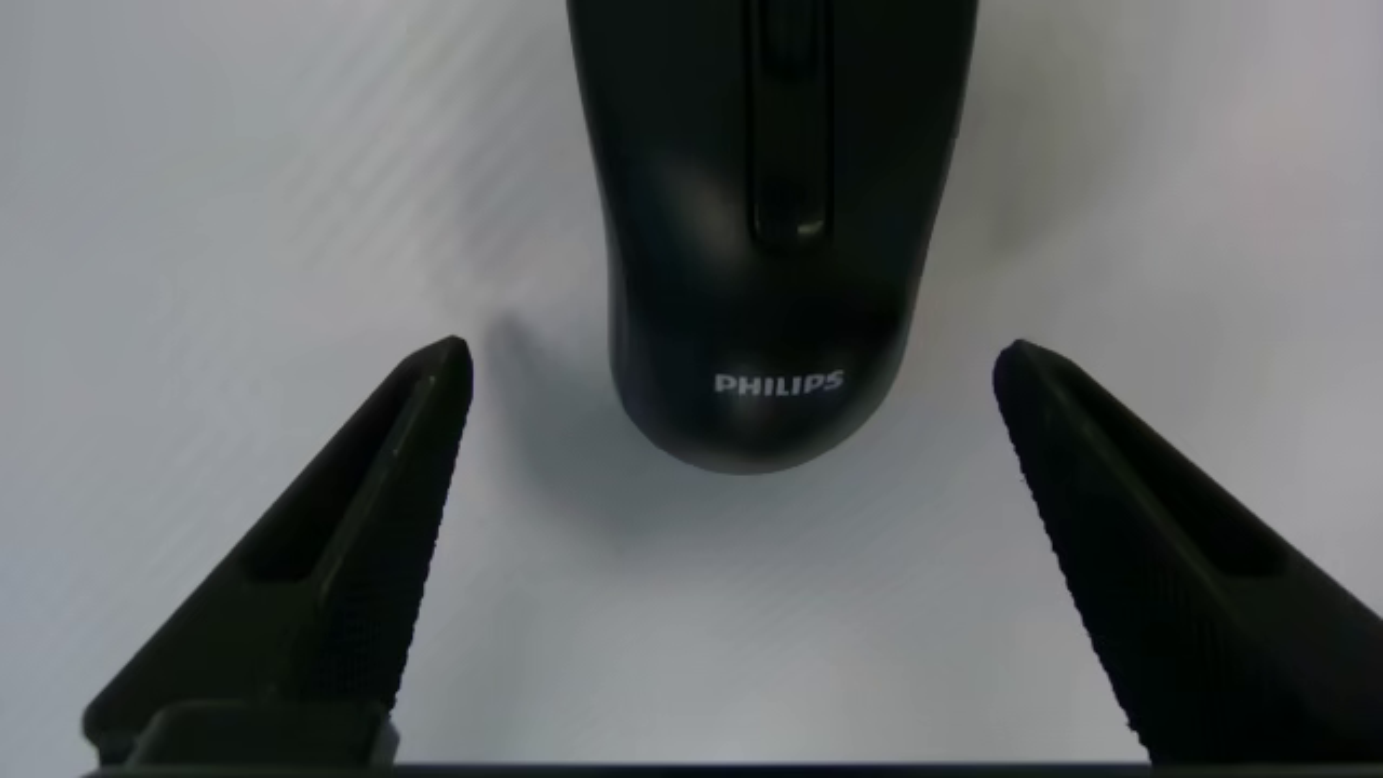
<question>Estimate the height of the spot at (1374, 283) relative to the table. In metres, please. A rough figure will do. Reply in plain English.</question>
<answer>Its height is 0.00 m.</answer>
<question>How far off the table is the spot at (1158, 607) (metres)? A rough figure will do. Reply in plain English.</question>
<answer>Its height is 0.08 m.</answer>
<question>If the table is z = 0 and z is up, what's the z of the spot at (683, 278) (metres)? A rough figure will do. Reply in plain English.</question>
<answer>Its height is 0.04 m.</answer>
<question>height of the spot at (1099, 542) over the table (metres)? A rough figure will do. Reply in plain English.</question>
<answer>Its height is 0.06 m.</answer>
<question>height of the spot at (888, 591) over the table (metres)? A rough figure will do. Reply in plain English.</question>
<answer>It's 0.00 m up.</answer>
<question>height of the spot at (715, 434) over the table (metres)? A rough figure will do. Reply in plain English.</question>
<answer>Its height is 0.04 m.</answer>
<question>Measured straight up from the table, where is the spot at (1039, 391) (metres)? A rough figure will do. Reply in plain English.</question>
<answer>Its height is 0.04 m.</answer>
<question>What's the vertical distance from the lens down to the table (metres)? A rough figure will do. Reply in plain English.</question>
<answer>The camera is at 0.13 m.</answer>
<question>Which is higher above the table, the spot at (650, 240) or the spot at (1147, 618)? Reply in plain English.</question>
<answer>The spot at (1147, 618) is higher.</answer>
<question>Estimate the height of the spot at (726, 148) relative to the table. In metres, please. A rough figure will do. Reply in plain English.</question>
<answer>It's 0.04 m up.</answer>
